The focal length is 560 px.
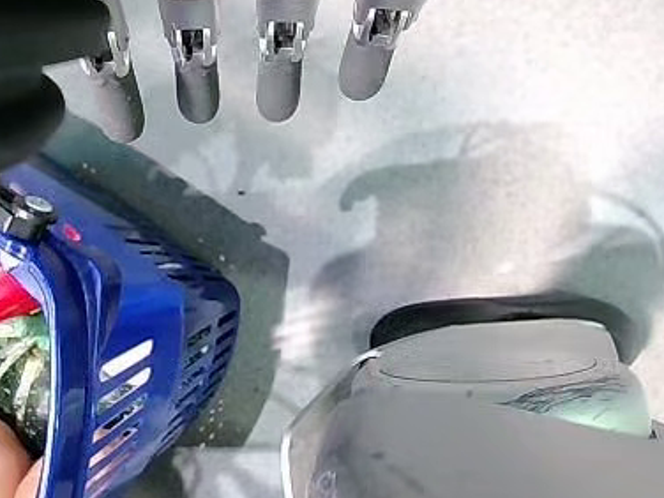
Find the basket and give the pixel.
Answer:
[112, 357]

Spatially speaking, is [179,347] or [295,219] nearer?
[179,347]

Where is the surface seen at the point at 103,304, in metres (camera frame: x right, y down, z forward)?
(-0.105, 0.026, 0.244)

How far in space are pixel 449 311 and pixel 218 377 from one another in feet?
0.697

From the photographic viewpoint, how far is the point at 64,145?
1.850 feet

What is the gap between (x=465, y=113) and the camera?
505 mm

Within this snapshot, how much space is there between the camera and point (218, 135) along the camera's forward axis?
537mm

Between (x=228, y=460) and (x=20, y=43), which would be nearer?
(x=20, y=43)

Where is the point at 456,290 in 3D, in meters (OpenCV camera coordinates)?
(0.105, 0.036, 0.520)

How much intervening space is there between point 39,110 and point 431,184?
0.474 m

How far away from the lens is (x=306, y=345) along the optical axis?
1.781 feet

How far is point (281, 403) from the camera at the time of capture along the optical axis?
0.552 meters

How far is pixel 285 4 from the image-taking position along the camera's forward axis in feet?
0.478

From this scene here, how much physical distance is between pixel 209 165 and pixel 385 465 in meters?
0.429

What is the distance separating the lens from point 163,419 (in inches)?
13.55

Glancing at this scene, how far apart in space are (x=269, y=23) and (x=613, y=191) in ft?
1.363

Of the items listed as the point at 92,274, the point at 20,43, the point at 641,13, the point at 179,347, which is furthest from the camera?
the point at 641,13

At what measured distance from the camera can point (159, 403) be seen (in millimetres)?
330
